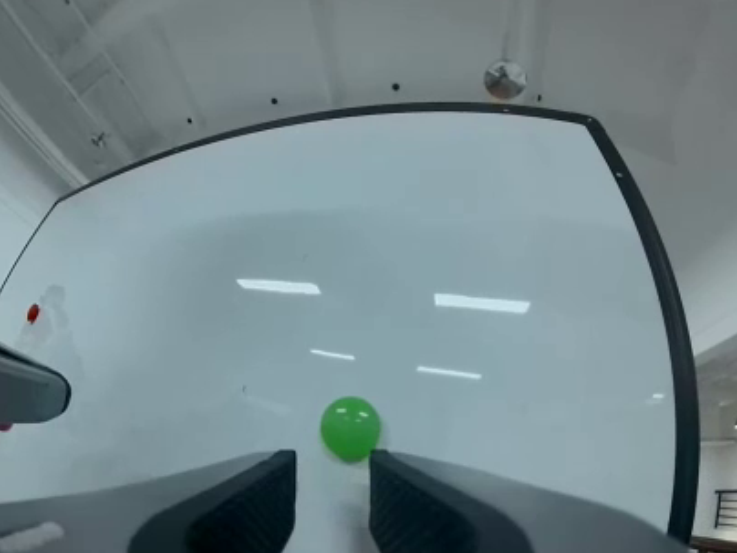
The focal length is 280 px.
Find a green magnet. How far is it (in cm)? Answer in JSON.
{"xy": [349, 429], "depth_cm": 12.8}
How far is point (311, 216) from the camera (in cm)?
20.8
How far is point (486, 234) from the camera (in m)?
0.16
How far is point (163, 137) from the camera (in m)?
2.42
